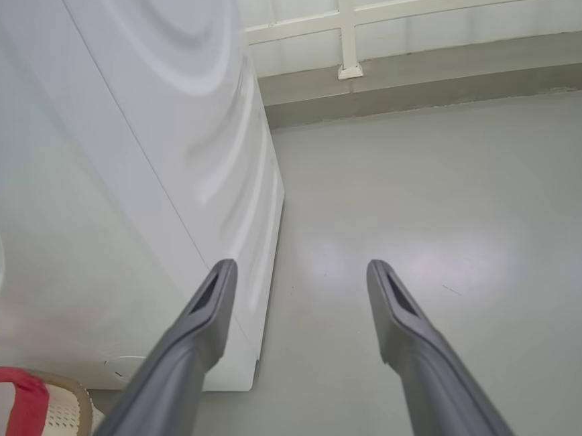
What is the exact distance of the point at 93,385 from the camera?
419 mm

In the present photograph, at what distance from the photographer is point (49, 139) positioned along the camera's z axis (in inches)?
6.48

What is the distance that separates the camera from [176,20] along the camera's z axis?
11.05 inches

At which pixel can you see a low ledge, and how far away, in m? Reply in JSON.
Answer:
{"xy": [417, 76], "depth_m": 0.868}

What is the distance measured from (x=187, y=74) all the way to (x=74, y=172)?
0.520ft

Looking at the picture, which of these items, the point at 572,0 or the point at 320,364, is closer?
the point at 320,364

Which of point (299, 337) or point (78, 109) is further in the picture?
point (299, 337)

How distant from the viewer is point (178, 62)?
28.1cm

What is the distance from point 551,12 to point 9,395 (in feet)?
4.57

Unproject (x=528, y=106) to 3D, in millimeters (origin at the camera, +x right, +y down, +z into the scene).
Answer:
(570, -269, 774)

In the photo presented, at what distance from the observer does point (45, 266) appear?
241 millimetres

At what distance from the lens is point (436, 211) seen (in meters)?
0.59

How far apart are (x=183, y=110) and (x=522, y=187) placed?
23.65 inches

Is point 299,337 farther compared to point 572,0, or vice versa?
point 572,0

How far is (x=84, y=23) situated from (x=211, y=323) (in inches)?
7.68

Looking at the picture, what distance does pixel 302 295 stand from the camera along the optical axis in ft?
1.71

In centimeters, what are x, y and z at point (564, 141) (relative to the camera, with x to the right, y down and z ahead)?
(55.9, -15.7, 65.7)

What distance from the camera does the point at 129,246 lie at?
218mm
